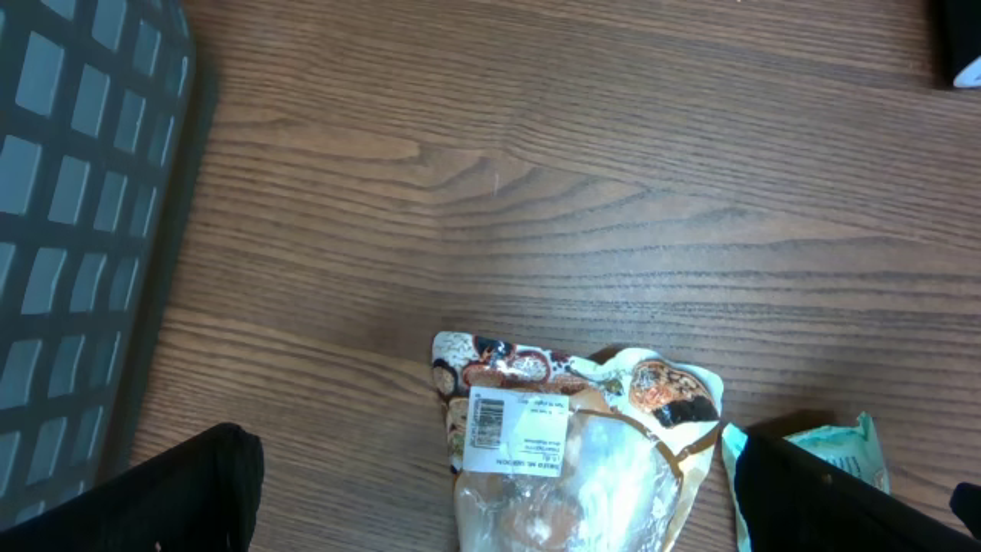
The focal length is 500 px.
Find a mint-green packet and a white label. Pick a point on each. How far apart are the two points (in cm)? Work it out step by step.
Mint-green packet: at (846, 446), depth ~ 23.6 cm
White label: at (515, 420), depth ~ 24.0 cm
Gap in the image plane ~ 15.9 cm
Depth gap = 24.0 - 23.6 = 0.4 cm
Straight-line distance = sqrt(gap in the image plane**2 + depth gap**2) = sqrt(15.9**2 + 0.4**2) = 15.9 cm
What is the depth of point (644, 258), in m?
0.274
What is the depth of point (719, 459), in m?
0.265
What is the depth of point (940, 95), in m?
0.272
